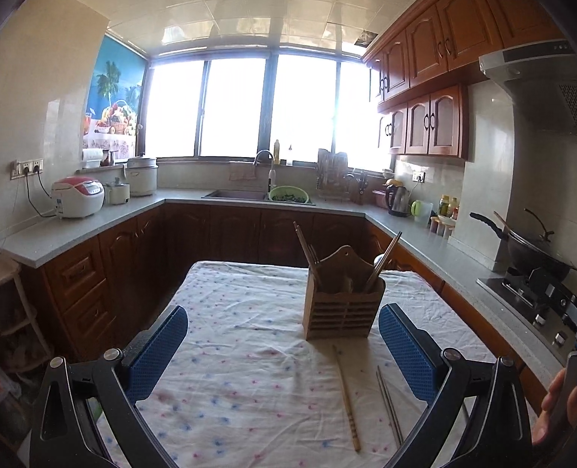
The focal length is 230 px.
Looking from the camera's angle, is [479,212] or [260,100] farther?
[260,100]

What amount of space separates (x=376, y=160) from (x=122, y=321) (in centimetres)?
249.6

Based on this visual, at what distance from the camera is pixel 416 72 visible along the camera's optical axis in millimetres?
1015

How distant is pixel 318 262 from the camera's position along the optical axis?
461 millimetres

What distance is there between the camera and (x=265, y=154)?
1986 millimetres

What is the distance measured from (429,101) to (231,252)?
1696 millimetres

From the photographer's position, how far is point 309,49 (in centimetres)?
178.4

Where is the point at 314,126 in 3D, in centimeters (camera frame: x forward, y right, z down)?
(209.1, 25.8, -104.3)

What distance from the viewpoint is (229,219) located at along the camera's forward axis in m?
1.554

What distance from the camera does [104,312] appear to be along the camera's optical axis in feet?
2.763

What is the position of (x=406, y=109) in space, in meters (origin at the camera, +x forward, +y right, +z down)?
(1.386, 0.877, -0.927)

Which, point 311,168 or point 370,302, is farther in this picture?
point 311,168

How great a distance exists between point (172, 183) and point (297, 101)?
1457 mm

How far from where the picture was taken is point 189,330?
41.9 cm

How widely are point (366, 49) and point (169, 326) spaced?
96.53 inches

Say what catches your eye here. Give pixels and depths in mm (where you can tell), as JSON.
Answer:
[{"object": "cabinets", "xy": [224, 236], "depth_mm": 1586}, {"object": "ceiling", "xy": [254, 18]}, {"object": "window", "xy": [268, 109]}, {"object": "cloth", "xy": [254, 367], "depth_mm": 355}]

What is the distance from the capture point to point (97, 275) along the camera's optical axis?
0.817m

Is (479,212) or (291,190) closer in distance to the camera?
(479,212)
